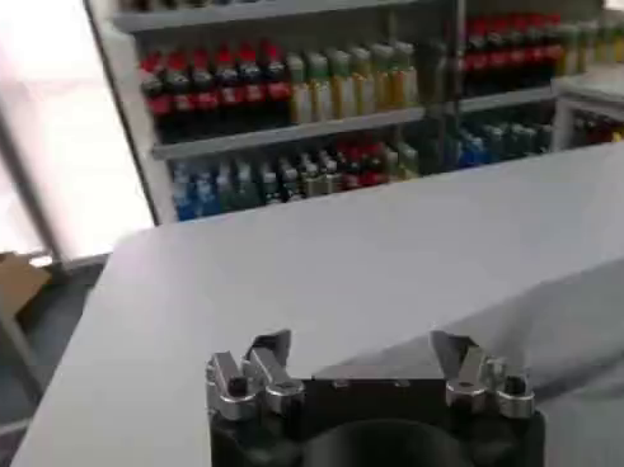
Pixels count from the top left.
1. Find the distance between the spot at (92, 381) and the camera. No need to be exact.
Roughly 0.4 m.
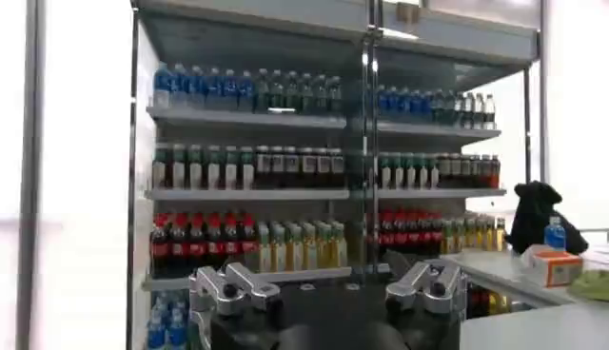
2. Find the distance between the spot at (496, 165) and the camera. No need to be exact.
Roughly 1.8 m.
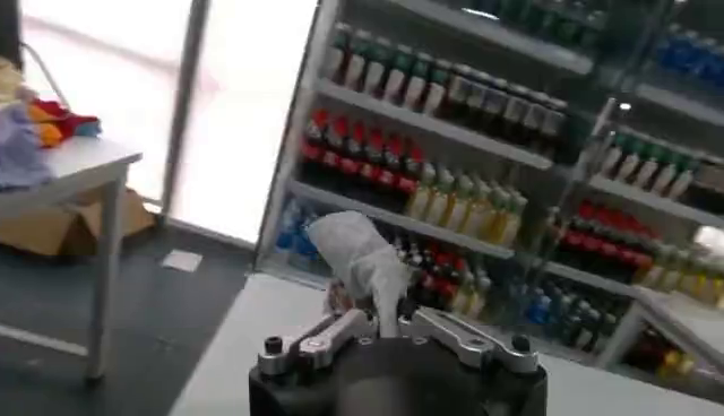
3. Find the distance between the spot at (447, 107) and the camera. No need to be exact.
Roughly 1.3 m.
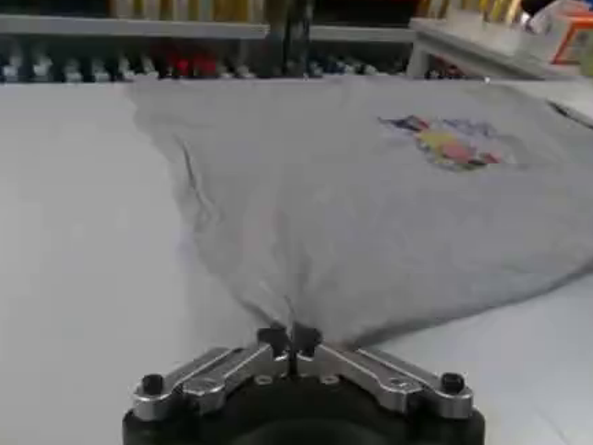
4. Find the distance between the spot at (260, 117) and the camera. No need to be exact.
Roughly 0.5 m.
